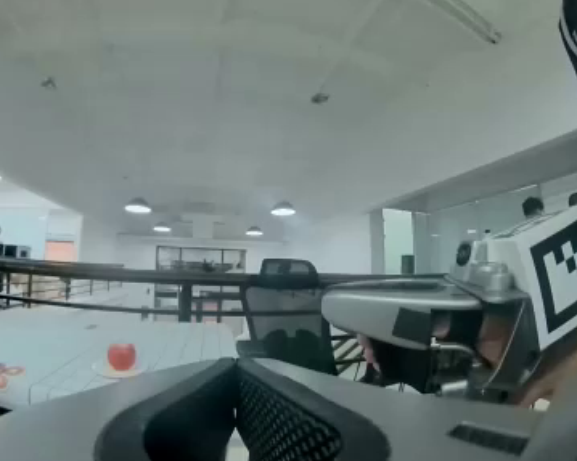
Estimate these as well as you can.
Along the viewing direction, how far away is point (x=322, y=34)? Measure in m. roughly 2.35 m
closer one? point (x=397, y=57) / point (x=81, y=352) point (x=81, y=352)
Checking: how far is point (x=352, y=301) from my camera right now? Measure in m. roughly 0.16 m
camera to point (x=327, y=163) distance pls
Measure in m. roughly 5.14 m
